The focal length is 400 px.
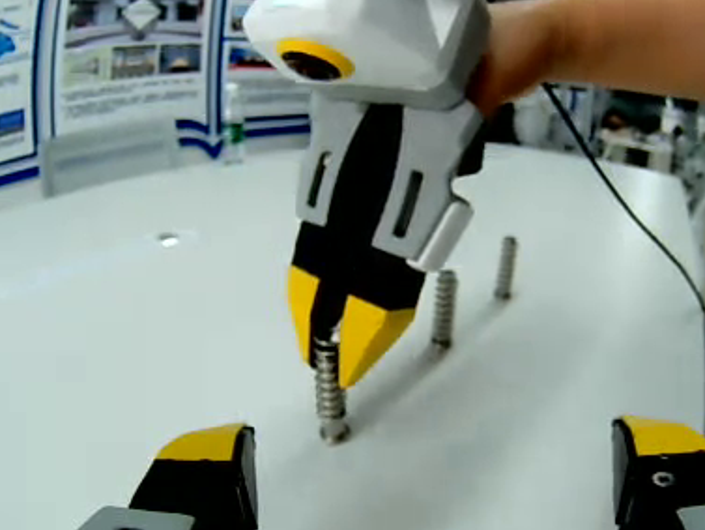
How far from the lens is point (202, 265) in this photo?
0.417 metres

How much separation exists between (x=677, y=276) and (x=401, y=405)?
0.393 meters

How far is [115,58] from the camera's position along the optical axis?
5.149ft

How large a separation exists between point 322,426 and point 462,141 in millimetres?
156

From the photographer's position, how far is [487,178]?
84.3cm

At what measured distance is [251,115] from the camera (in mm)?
2271

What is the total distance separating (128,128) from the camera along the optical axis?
35.32 inches

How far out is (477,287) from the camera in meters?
0.362

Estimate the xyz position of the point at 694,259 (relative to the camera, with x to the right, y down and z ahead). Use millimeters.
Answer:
(474, 0, 403)

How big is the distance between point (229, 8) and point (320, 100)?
2.310 meters

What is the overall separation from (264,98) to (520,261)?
2.255 metres

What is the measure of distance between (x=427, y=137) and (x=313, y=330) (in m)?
0.098

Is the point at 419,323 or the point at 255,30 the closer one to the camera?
the point at 255,30

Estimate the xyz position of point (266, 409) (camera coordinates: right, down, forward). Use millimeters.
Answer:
(-54, 86, 224)

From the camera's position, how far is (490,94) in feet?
0.486

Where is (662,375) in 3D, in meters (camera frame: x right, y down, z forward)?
(0.221, 0.087, 0.217)

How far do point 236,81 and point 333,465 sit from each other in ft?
7.756

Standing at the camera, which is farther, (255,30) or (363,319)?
(363,319)

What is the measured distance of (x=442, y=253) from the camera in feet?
0.478

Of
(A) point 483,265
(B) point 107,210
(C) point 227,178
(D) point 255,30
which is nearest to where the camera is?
(D) point 255,30

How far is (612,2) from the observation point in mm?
144

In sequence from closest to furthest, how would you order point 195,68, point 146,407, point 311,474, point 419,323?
point 311,474 < point 146,407 < point 419,323 < point 195,68
